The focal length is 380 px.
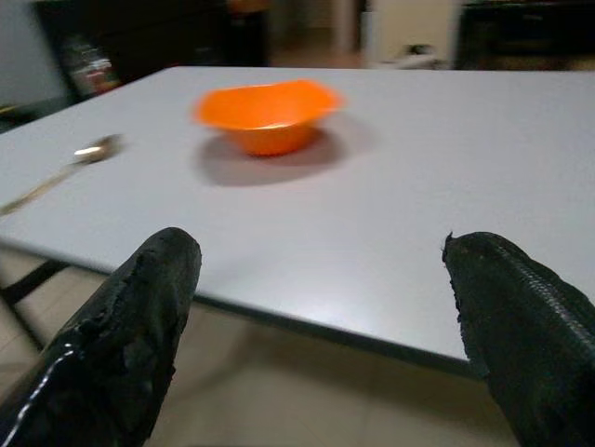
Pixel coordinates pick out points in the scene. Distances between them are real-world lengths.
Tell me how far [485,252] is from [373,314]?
180 mm

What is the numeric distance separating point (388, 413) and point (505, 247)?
34.03 inches

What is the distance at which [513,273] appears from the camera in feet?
0.244

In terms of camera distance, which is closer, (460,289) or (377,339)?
(460,289)

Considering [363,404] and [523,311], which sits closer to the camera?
[523,311]

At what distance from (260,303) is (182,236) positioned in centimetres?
18.2

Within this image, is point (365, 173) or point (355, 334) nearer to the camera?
point (355, 334)

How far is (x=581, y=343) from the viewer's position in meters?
0.058

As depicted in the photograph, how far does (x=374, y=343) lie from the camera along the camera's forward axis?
0.781 ft

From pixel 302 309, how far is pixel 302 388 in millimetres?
698

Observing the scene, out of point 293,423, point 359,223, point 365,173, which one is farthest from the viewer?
point 293,423

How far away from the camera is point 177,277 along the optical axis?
8.5cm

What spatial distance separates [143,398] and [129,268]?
0.079ft

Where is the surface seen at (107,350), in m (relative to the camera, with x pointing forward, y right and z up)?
(0.059, -0.030, -0.021)

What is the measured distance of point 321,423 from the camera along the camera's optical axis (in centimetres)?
81.5

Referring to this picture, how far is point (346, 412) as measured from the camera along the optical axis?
831 mm

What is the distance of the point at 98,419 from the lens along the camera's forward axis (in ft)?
0.189

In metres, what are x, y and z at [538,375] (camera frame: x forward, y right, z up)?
(0.064, 0.042, -0.027)

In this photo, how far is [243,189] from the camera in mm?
401

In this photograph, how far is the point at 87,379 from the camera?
2.21 inches

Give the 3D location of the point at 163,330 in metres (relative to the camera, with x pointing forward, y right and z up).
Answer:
(0.074, -0.027, -0.022)

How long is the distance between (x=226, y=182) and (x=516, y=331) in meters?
0.370

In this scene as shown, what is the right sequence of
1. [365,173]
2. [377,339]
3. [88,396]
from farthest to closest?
[365,173]
[377,339]
[88,396]
